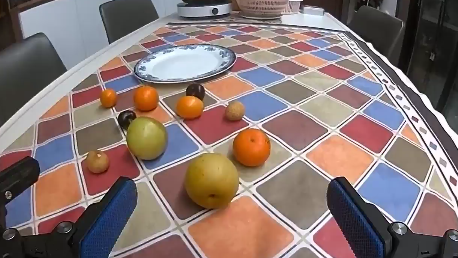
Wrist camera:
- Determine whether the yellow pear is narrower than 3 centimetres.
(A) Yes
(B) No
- B
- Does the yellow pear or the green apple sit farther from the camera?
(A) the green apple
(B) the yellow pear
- A
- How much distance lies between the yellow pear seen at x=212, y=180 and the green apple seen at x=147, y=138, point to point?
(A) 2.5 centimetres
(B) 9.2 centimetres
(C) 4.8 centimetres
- B
